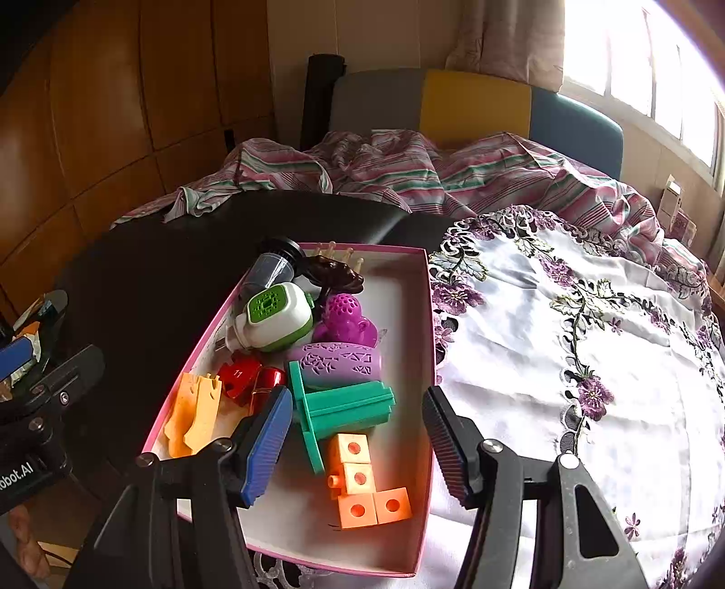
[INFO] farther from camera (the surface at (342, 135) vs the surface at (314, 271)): The surface at (342, 135)
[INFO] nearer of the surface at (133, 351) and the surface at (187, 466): The surface at (187, 466)
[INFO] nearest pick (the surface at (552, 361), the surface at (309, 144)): The surface at (552, 361)
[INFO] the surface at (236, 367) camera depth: 205 mm
